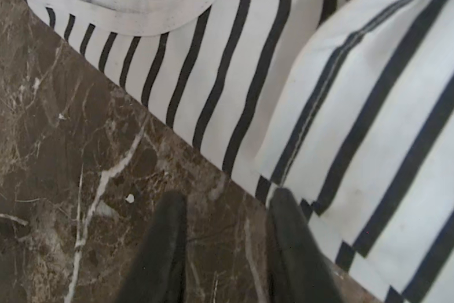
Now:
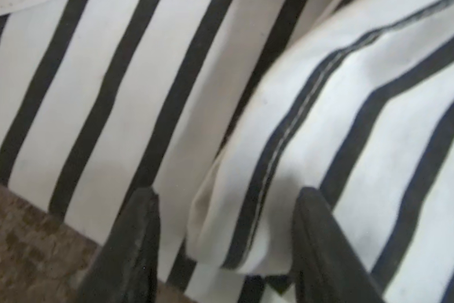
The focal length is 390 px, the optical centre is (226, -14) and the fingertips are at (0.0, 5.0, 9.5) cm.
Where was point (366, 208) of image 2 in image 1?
[374, 166]
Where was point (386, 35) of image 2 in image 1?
[367, 35]
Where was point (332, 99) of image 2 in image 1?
[345, 83]
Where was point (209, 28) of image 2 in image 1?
[273, 38]
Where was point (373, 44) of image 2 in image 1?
[362, 42]
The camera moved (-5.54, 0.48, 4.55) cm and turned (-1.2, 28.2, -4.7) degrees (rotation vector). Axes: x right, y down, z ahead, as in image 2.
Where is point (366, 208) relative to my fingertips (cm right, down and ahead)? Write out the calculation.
Match in image 1: (374, 166)
Lens distortion: small
Corrected for the turn = (374, 166) rotated by (1.2, -28.2, 4.7) degrees = (161, 151)
Shift in x = 161 - 366 = -205 px
Pixels from centre = 161 - 226 = -65 px
Depth = (focal length * move right - pixels from centre * move ahead) / shift = (390 * (-5.54) - (-65) * 4.55) / (-205) = (-2160.6 - (-295.75)) / (-205) = -1864.85 / (-205) = 9.1 cm
Right of the camera ≈ 3.3 cm
Down from the camera ≈ 4.8 cm
Offset = (right, down, depth) - fingertips = (3.3, 4.8, 9.1) - (0.0, 5.0, 9.5) = (3.3, -0.2, -0.4) cm
Is that point where the fingertips would close? maybe
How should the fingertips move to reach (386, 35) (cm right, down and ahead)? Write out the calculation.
Match in image 1: (367, 35)
Lens distortion: small
Corrected for the turn = (367, 35) rotated by (1.2, -28.2, 4.7) degrees = (165, 28)
Shift in x = 165 - 386 = -221 px
Pixels from centre = 165 - 226 = -61 px
Depth = (focal length * move right - pixels from centre * move ahead) / shift = (390 * (-5.54) - (-61) * 4.55) / (-221) = (-2160.6 - (-277.55)) / (-221) = -1883.05 / (-221) = 8.5 cm
Right of the camera = (x - centre x) * depth / focal length = (386 - 226) * 8.5 / 390 = 3.5 cm
Down from the camera = (y - centre y) * depth / focal length = (35 - (-14)) * 8.5 / 390 = 1.1 cm
Offset = (right, down, depth) - fingertips = (3.5, 1.1, 8.5) - (0.0, 5.0, 9.5) = (3.5, -3.9, -1.0) cm
Is that point where the fingertips would close? no
